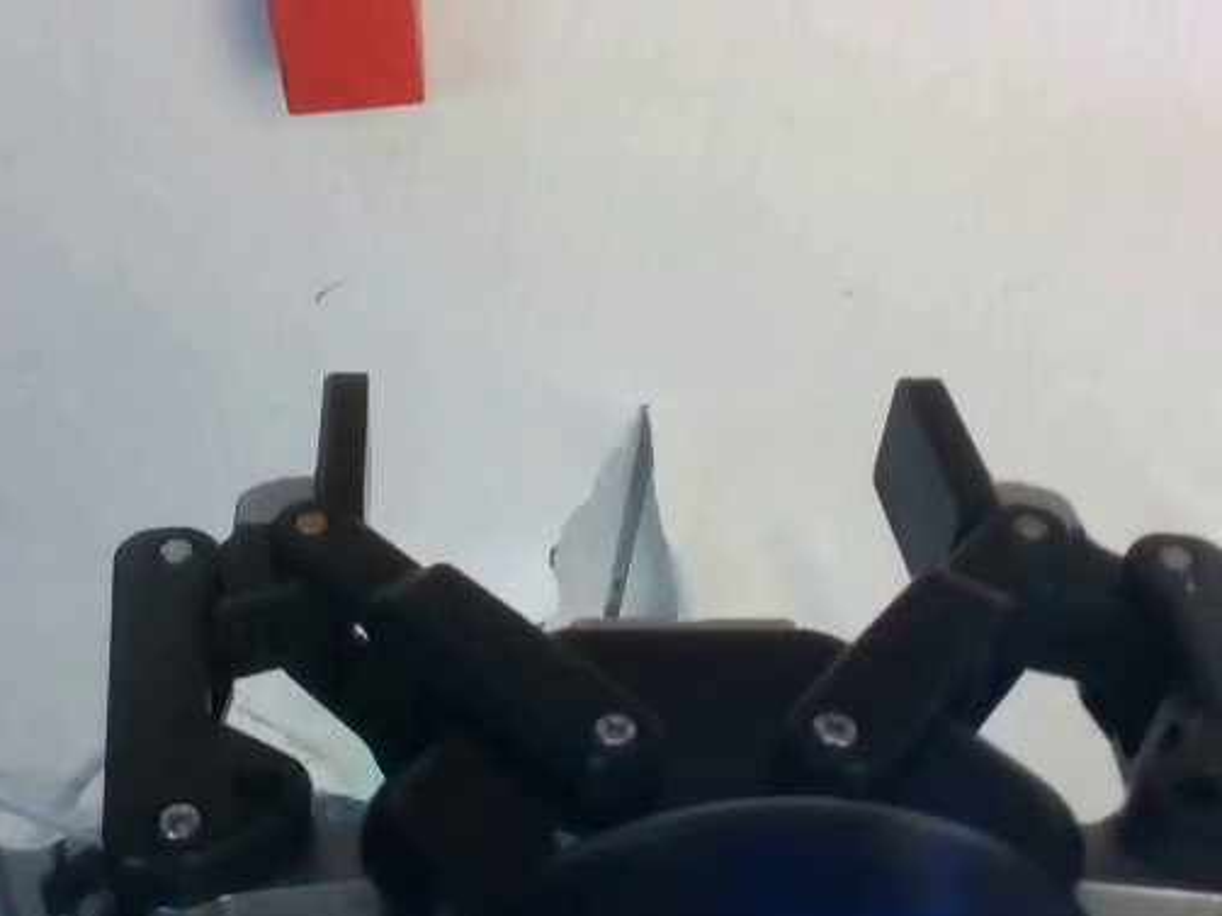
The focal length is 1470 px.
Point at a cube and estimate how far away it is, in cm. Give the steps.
Position in the image: (343, 52)
Opposite edges: (275, 59), (422, 47)
Size in the image = sqrt((422 - 275)^2 + (59 - 47)^2) = 147 px
Actual size: about 5.1 cm
Depth = focal length * actual size / size in the image = 1470 * 5.1 / 147 = 51.0 cm
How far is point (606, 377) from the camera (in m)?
0.673
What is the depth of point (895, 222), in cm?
61.7
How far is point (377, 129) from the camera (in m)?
0.583
